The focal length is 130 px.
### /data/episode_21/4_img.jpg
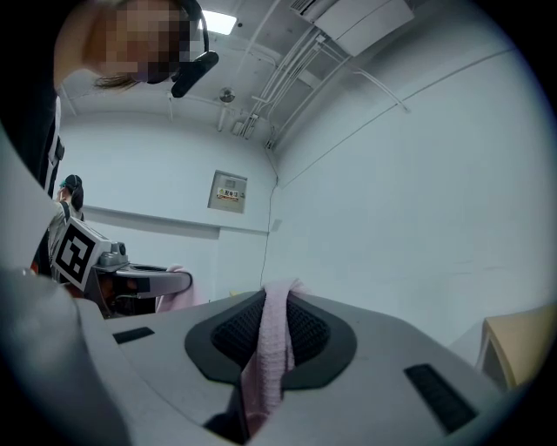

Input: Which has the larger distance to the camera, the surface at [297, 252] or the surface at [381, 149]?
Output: surface at [297, 252]
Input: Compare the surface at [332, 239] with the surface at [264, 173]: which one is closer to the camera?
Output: surface at [332, 239]
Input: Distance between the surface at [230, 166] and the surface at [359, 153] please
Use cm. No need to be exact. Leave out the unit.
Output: 162
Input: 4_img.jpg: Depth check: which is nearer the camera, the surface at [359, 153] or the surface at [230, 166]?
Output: surface at [359, 153]
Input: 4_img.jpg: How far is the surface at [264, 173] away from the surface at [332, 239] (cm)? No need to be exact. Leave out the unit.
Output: 153
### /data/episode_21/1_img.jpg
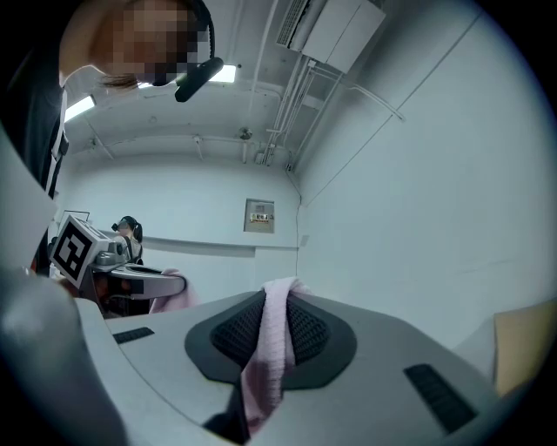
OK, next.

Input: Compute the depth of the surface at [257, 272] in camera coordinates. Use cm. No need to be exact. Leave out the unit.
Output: 182
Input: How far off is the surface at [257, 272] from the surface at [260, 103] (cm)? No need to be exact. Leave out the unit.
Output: 237
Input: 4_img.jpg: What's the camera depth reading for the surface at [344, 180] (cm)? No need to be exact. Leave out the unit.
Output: 101
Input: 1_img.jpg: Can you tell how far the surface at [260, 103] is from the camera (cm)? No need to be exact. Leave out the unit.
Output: 142
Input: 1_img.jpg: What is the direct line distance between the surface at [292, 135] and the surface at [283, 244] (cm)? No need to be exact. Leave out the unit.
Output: 179
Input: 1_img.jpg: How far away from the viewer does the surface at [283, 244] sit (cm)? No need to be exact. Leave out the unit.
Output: 200
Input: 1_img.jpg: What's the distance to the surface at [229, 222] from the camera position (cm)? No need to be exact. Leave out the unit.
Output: 188
